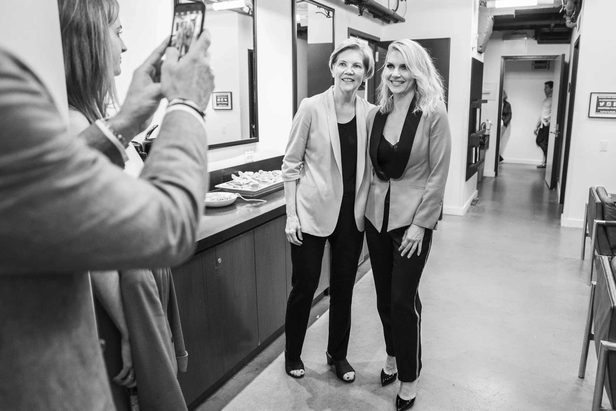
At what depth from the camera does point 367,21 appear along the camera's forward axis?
18.7 feet

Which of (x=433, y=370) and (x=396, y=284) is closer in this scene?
(x=396, y=284)

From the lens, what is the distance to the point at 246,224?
8.30 ft

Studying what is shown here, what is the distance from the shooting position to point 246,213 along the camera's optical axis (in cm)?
268

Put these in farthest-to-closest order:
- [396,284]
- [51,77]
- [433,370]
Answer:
[433,370] > [396,284] > [51,77]

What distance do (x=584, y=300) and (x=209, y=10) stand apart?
347 centimetres

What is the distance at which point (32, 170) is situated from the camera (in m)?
0.51

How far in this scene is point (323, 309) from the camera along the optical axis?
11.6 feet

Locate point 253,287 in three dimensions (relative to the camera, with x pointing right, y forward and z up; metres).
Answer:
(-0.30, 2.71, -0.46)

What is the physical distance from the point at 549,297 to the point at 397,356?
2036mm

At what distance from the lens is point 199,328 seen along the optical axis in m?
2.27

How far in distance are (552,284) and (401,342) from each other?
237cm

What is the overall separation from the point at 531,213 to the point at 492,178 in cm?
323

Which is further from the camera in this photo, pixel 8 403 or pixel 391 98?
pixel 391 98

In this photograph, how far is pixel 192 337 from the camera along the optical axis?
2225 millimetres

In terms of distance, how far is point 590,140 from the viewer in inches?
225

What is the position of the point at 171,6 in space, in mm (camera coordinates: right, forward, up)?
(-777, 2742, 1127)

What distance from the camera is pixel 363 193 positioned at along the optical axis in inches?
95.2

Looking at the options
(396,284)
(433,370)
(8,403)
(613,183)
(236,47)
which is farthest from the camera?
(613,183)

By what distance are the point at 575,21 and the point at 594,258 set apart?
4548mm

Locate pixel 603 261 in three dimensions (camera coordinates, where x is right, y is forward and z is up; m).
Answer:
(1.33, 2.17, -0.25)

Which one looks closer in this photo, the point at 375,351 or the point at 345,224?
the point at 345,224

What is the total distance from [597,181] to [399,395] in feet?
15.5
